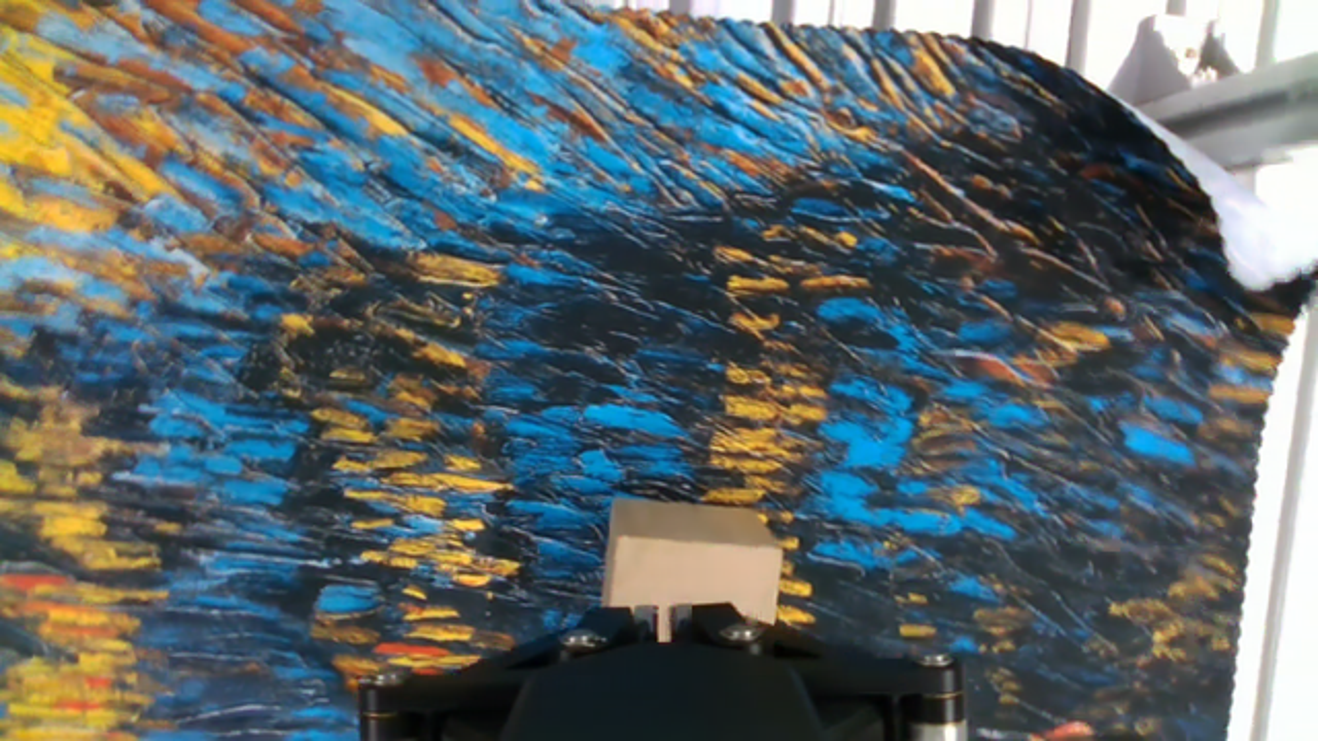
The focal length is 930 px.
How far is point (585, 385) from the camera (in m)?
0.369
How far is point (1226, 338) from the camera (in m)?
0.385
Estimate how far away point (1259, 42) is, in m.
0.377
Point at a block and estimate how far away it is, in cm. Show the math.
Pixel: (692, 554)
Endpoints: (605, 566), (778, 581)
Apparent span = sqrt((778 - 605)^2 + (581 - 566)^2) = 174 px
Actual span ≈ 6.0 cm
Distance = focal length * actual span / apparent span = 930 * 6.0 / 174 = 32.1 cm
